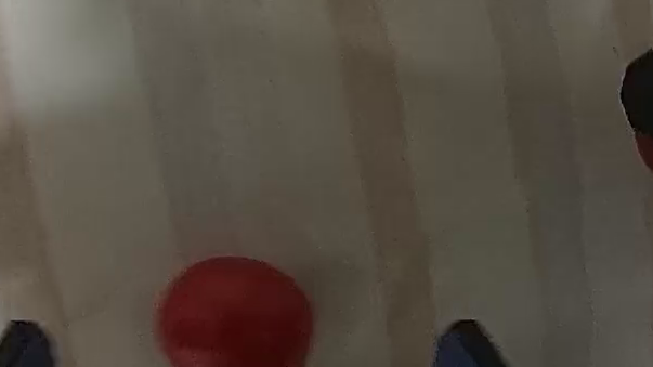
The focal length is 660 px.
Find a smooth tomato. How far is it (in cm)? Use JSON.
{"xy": [234, 328], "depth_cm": 13.7}
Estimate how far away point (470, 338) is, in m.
0.101
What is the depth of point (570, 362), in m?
0.161
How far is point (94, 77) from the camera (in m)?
0.143
